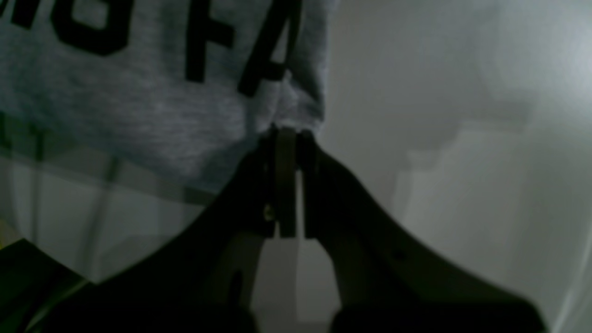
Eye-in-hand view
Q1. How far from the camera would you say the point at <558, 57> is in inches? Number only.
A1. 4.3

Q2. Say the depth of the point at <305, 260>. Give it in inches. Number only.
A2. 5.3

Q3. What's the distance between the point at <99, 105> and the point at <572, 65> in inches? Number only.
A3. 8.3

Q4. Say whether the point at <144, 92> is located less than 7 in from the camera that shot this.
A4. yes

